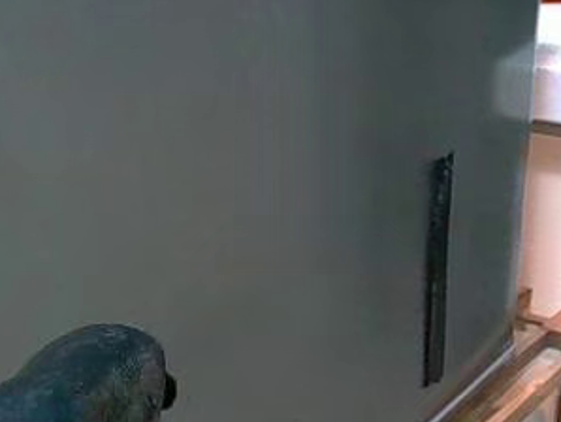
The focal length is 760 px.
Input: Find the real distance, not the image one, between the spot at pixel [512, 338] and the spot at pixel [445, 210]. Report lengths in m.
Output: Around 0.140 m, point to point.
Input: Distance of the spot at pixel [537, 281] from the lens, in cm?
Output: Roughly 53.5 cm.
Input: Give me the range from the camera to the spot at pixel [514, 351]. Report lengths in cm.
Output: The camera is 45.9 cm from the spot at pixel [514, 351].
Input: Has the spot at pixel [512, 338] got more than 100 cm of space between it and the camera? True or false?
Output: false
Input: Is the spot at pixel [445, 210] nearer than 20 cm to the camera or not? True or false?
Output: false
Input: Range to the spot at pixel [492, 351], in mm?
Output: Its depth is about 427 mm.
